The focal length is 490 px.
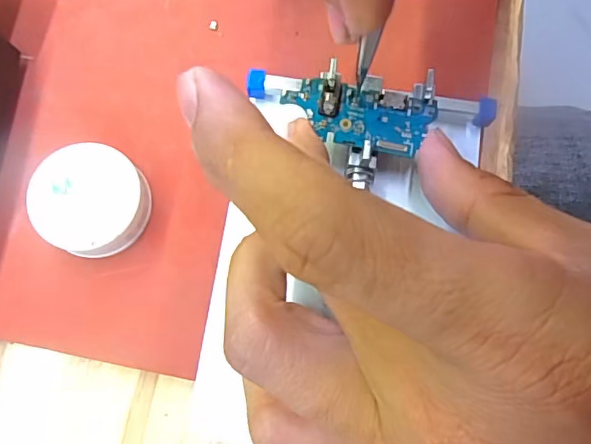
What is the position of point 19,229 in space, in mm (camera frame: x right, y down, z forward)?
(-92, 3, 164)

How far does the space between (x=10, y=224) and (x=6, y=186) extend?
0.013 metres

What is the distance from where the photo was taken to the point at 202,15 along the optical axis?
0.184m

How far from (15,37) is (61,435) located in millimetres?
139

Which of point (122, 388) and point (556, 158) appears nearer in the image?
point (122, 388)

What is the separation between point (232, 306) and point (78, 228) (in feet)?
0.219

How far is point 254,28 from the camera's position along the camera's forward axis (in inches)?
7.26

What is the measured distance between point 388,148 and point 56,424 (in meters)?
0.136

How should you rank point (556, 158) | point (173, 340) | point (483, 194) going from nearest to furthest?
point (483, 194) < point (173, 340) < point (556, 158)

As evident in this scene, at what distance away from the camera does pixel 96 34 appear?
181mm

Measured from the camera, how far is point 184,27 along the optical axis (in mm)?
183

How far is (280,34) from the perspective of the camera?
0.184 meters

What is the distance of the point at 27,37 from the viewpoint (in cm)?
18.0

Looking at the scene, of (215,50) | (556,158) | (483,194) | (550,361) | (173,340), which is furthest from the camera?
(556,158)

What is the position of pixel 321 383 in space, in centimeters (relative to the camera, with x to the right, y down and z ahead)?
(0.5, 3.4, 10.5)

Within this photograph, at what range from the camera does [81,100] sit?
0.574 ft

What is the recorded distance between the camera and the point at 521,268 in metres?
0.081

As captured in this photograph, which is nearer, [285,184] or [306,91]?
[285,184]

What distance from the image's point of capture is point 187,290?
0.527 feet

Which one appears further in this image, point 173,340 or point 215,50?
point 215,50

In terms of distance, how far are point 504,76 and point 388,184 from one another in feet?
0.221

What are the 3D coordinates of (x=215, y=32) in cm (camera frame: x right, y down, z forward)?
(-3.0, -7.0, 18.2)
